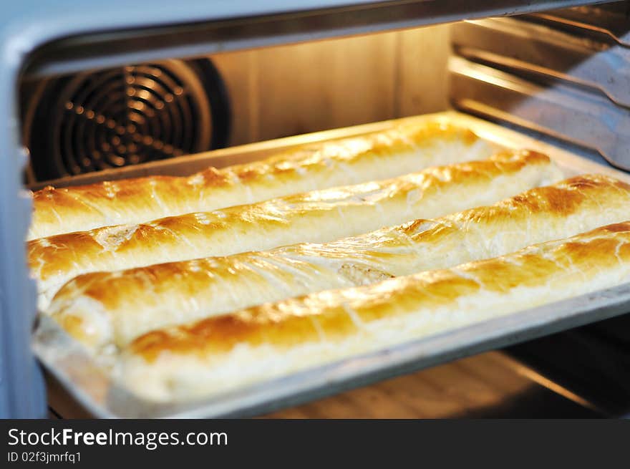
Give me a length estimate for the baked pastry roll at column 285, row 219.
380 mm, roughly.
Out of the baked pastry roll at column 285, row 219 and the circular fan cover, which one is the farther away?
That would be the circular fan cover.
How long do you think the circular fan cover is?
It's about 175 mm long.
